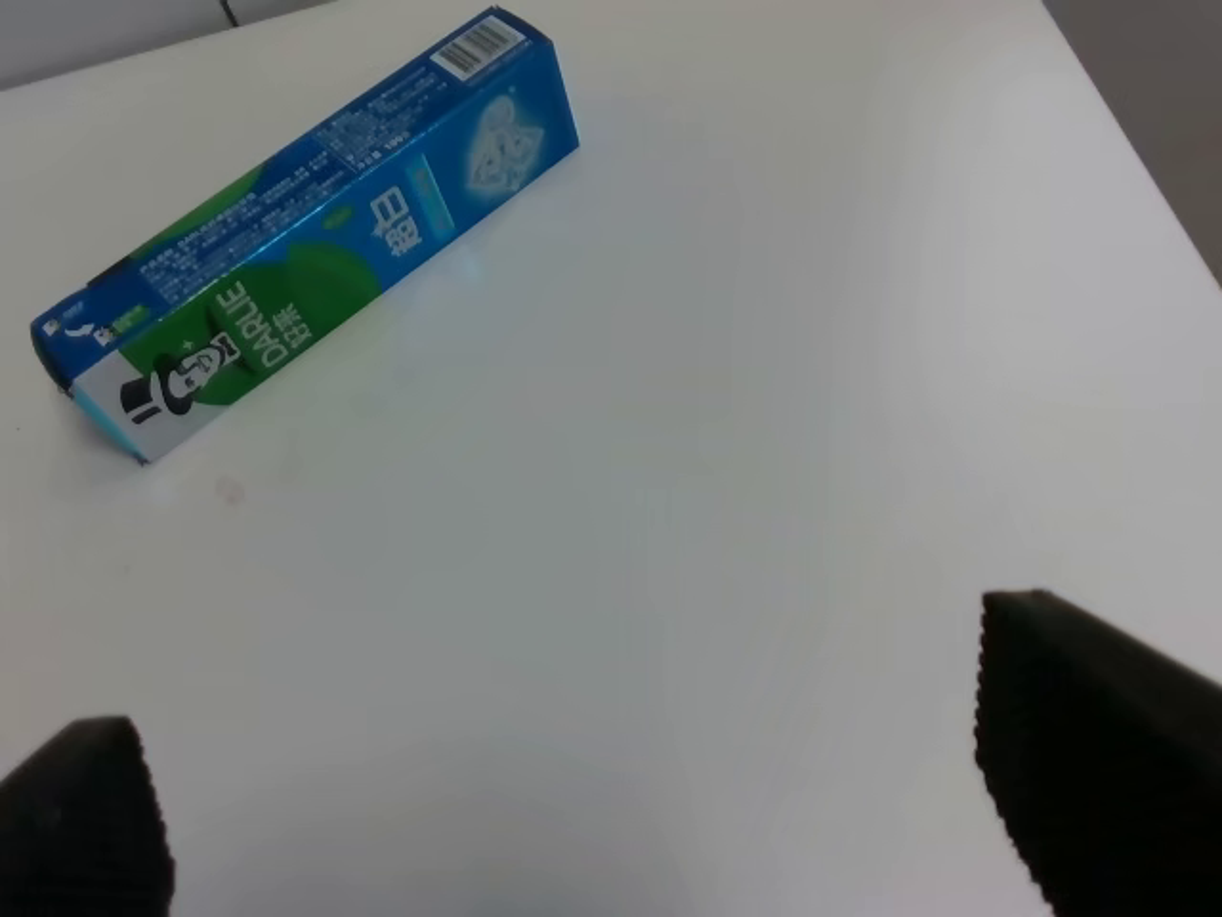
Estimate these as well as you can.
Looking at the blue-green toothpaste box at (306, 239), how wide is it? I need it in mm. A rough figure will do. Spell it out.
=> Seventy-two millimetres.
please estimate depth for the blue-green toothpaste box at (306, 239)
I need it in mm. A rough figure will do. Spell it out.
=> Four hundred sixty-nine millimetres.
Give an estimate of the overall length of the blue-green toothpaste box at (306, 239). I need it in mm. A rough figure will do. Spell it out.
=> Two hundred fifty-one millimetres.
